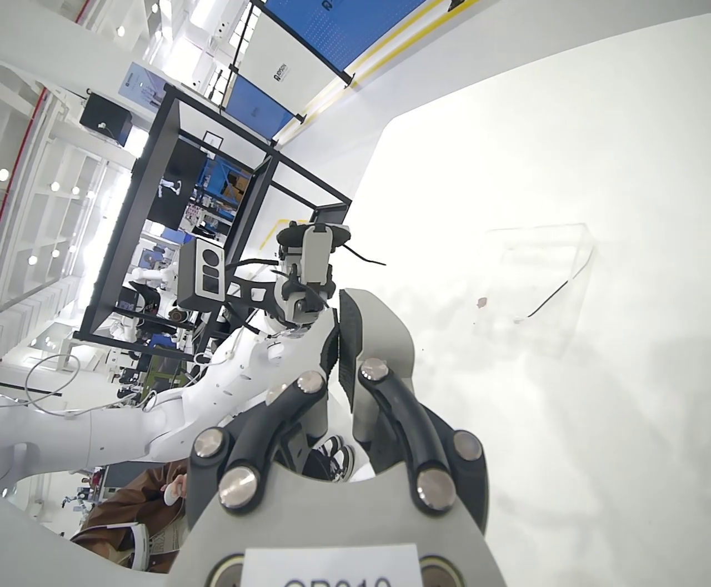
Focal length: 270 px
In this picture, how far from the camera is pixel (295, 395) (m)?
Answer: It's 0.078 meters away.
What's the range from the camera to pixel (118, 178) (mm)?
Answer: Pixel (118, 178) sits about 3684 millimeters away.
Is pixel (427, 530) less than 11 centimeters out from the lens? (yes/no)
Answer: yes
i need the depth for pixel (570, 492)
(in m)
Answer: The depth is 0.201 meters.
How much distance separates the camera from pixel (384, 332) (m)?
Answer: The camera is 0.092 meters from pixel (384, 332).
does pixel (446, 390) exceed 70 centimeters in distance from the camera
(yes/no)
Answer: no
